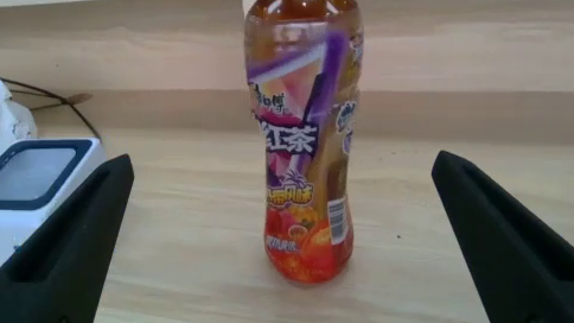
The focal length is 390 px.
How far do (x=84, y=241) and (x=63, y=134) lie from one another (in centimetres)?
50.6

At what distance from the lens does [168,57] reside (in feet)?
1.939

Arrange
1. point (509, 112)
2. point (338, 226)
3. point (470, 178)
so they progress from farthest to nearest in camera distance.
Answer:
point (509, 112) → point (338, 226) → point (470, 178)

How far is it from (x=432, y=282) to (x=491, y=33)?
1.117 ft

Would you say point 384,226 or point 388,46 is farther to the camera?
point 388,46

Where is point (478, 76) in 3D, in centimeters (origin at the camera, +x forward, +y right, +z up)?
(50.7, 23.7, 10.5)

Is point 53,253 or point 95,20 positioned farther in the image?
point 95,20

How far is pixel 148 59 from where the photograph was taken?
600 mm

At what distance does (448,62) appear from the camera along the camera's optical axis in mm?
504

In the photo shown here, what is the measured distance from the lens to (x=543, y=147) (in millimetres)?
396

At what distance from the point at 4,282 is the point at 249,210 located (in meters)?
0.277

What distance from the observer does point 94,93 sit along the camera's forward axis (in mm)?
638

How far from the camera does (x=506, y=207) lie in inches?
3.90

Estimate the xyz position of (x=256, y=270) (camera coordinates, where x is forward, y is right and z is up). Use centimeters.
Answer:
(28.4, -2.3, -8.1)

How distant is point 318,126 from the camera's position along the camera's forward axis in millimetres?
207

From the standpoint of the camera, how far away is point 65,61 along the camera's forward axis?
630mm

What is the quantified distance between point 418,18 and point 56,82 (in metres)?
0.588
